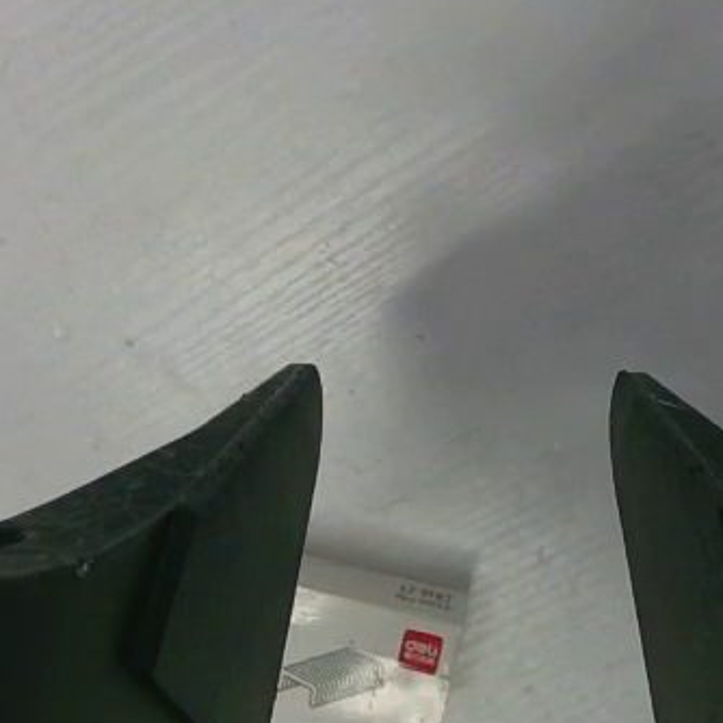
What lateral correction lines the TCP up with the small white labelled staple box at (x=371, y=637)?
Left 2.0 cm.
